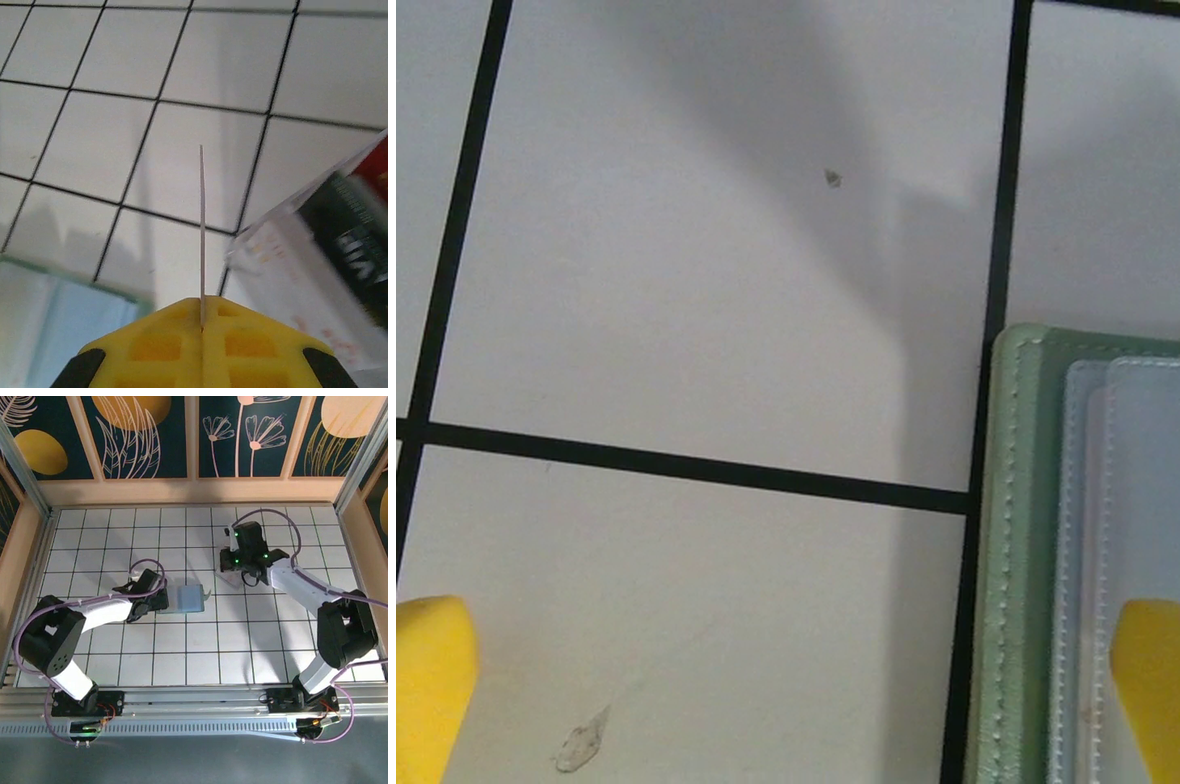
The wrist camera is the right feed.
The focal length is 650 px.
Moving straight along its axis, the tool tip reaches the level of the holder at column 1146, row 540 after 2 centimetres.
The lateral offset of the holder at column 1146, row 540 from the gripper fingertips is 6 centimetres right.
